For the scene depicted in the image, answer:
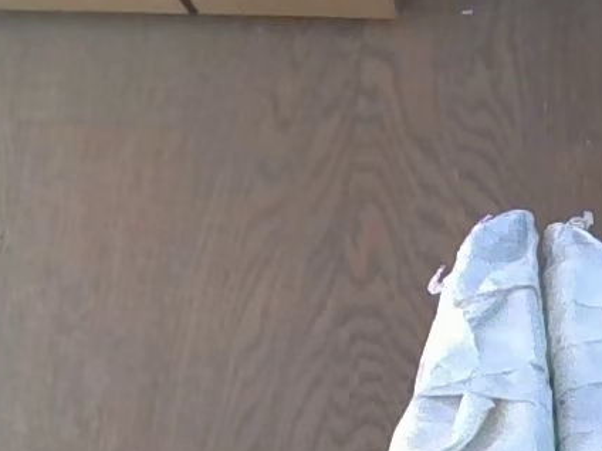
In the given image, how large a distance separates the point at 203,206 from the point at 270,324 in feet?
0.35

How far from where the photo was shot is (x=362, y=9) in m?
0.71

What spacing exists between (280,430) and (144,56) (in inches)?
12.49

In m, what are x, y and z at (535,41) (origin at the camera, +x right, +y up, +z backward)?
(0.187, 0.145, -0.724)

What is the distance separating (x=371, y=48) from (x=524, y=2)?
0.419 feet

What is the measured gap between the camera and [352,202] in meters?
0.72

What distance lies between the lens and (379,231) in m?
0.71

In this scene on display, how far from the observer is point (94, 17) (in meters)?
0.79

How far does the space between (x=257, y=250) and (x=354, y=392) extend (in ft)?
0.43

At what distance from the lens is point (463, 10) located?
74.0 cm

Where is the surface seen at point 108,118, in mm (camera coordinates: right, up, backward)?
(-147, 83, -769)

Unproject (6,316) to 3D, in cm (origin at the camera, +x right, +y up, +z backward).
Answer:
(-22.1, -7.2, -74.8)

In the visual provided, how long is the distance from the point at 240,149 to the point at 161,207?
7.6 cm

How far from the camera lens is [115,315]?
2.403 ft

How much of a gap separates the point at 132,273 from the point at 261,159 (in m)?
0.13

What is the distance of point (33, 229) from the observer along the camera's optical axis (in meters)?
0.76

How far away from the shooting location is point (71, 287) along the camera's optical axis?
74.4cm

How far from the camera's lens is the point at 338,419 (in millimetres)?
685
